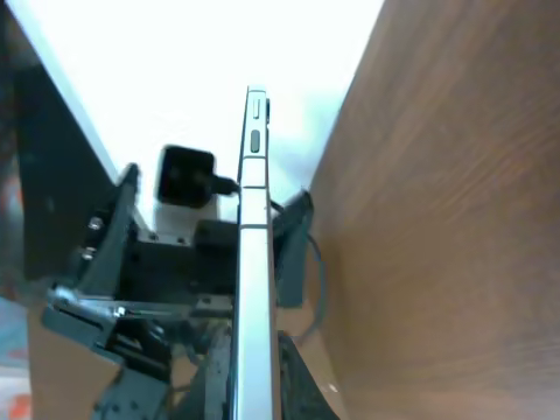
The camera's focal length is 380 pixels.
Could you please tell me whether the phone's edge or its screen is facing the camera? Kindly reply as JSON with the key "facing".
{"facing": "edge"}
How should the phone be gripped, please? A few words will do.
Gently but firmly, avoiding the buttons.
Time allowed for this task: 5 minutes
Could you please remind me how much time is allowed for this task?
The time allowed for this task is 5 minutes.
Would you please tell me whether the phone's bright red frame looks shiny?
The phone's frame is actually silver rather than bright red, and it does look shiny.
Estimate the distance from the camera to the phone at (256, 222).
Roughly 98 mm
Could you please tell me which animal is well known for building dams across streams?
The beaver is well known for building dams across streams.
